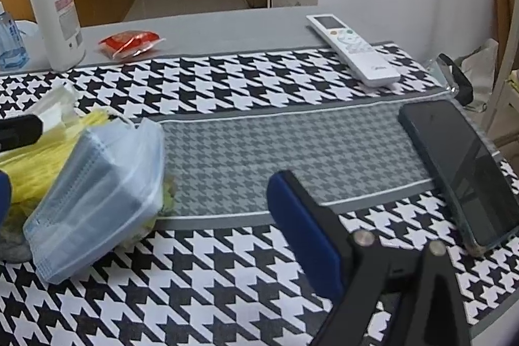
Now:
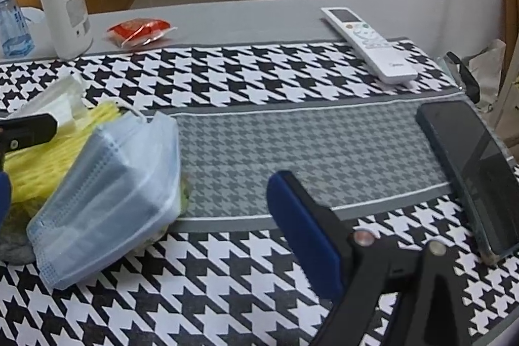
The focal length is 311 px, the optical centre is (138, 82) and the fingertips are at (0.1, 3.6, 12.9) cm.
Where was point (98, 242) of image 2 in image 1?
[89, 235]
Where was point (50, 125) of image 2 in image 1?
[35, 127]
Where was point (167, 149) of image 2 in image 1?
[150, 150]
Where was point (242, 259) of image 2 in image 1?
[226, 254]
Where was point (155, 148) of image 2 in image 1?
[140, 149]
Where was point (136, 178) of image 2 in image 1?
[121, 174]
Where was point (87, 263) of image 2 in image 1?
[79, 256]
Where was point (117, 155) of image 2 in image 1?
[103, 154]
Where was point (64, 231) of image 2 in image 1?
[58, 228]
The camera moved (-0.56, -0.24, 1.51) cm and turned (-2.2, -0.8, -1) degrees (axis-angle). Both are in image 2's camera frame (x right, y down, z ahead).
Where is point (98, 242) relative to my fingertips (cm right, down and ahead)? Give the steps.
Same point in image 1: (89, 235)
Lens distortion: large, but it mostly cancels out here
With the camera's turn undone = (89, 235) rotated by (2.2, 0.8, 1) degrees = (92, 219)
Parallax in y = 219 - 242 = -23 px
Pixels from centre = 219 - 82 = 137 px
Depth = (focal length * move down - pixels from centre * move ahead) / parallax = (311 * (-0.24) - 137 * 1.51) / (-23) = (-74.64 - 206.87) / (-23) = -281.51 / (-23) = 12.2 cm
Right of the camera: about -1.7 cm
Down from the camera: about 6.9 cm
From the fingertips = (right, down, depth) - fingertips = (-1.7, 6.9, 12.2) - (0.1, 3.6, 12.9) = (-1.8, 3.3, -0.7) cm
Is that point where the fingertips would close? no
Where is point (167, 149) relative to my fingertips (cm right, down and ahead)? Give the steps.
Same point in image 1: (150, 150)
Lens distortion: small
With the camera's turn undone = (150, 150) rotated by (2.2, 0.8, 1) degrees = (153, 138)
Parallax in x = 153 - 167 = -14 px
Pixels from centre = 153 - 138 = 15 px
Depth = (focal length * move right - pixels from centre * move ahead) / parallax = (311 * (-0.56) - 15 * 1.51) / (-14) = (-174.16 - 22.65) / (-14) = -196.81 / (-14) = 14.1 cm
Right of the camera = (x - centre x) * depth / focal length = (167 - 138) * 14.1 / 311 = 1.3 cm
Down from the camera = (y - centre y) * depth / focal length = (149 - 82) * 14.1 / 311 = 3.0 cm
From the fingertips = (right, down, depth) - fingertips = (1.3, 3.0, 14.1) - (0.1, 3.6, 12.9) = (1.2, -0.6, 1.2) cm
Is that point where the fingertips would close? maybe
